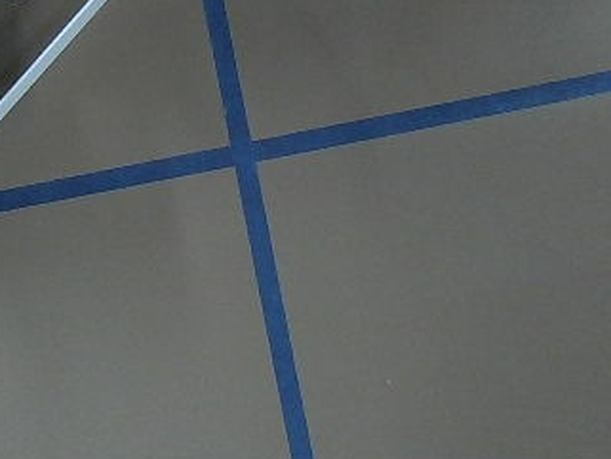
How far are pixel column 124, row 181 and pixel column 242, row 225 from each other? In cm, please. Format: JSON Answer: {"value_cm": 5.8}
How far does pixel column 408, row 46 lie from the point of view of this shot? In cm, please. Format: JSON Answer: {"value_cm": 40.9}
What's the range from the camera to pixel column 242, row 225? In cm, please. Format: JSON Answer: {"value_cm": 40.2}
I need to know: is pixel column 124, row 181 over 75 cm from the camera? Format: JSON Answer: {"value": false}
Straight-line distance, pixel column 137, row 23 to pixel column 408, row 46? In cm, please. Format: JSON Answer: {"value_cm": 12.5}
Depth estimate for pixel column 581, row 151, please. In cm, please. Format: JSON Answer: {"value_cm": 40.9}
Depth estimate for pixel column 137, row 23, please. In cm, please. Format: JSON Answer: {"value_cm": 40.4}
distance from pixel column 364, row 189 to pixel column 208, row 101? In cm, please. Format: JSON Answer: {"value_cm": 8.2}
